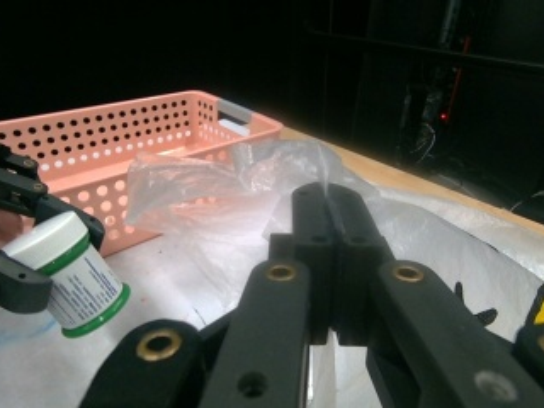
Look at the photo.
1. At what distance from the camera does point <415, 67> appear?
1.79 meters
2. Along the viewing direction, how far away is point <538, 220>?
1.52 meters
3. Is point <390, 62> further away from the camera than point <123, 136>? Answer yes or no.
yes
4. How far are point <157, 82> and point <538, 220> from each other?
1.64 meters
